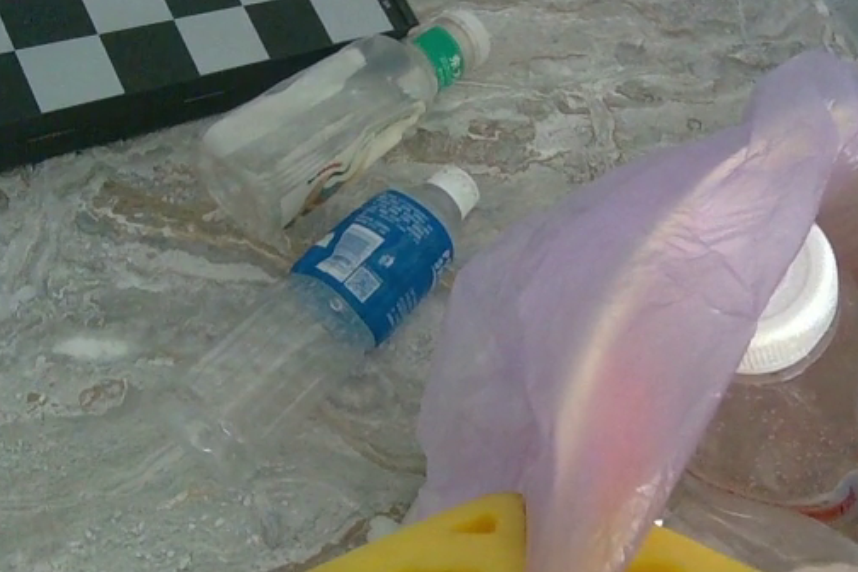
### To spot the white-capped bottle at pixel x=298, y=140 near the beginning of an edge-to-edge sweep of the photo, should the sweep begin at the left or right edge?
Left

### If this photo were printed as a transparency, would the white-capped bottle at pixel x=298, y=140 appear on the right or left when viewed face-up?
Left

